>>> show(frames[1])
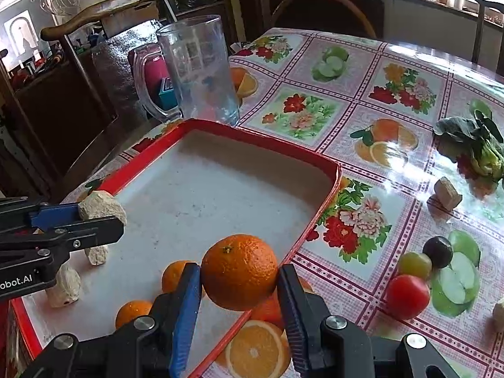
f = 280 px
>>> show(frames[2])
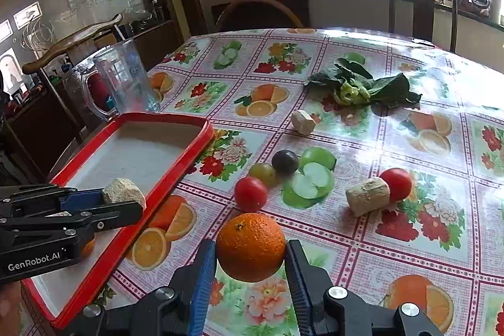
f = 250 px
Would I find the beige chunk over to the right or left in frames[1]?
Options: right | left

left

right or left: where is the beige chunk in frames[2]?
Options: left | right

right

